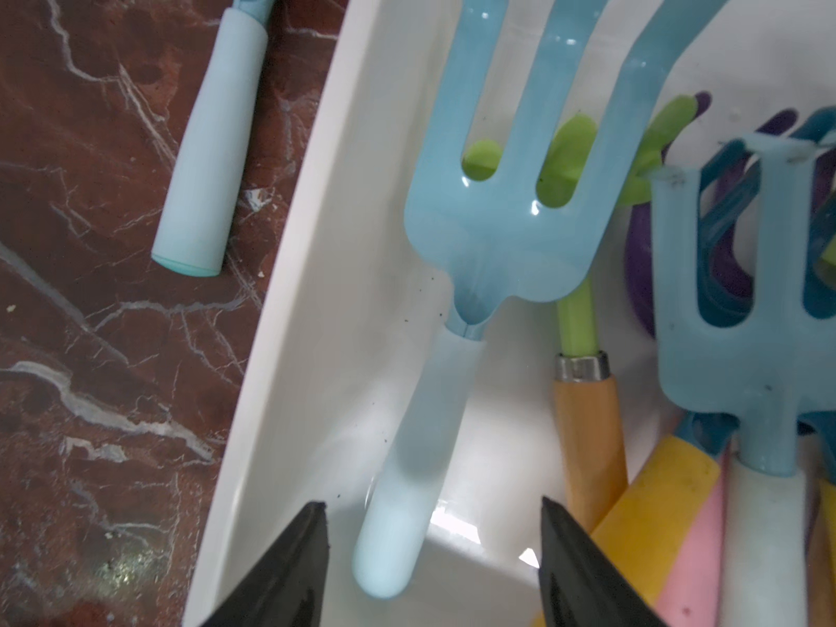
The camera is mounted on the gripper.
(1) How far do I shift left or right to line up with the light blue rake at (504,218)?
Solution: right by 2.4 centimeters
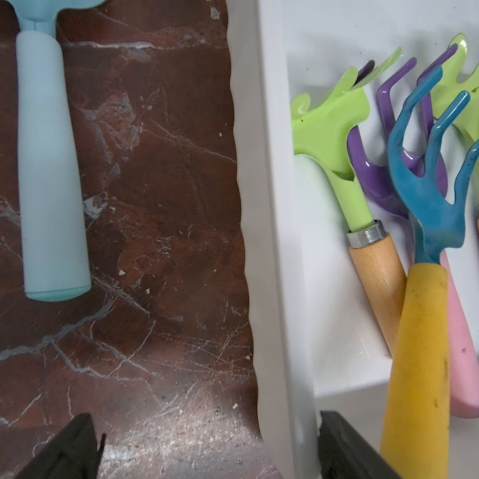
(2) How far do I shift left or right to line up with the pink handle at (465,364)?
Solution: right by 15.8 centimeters
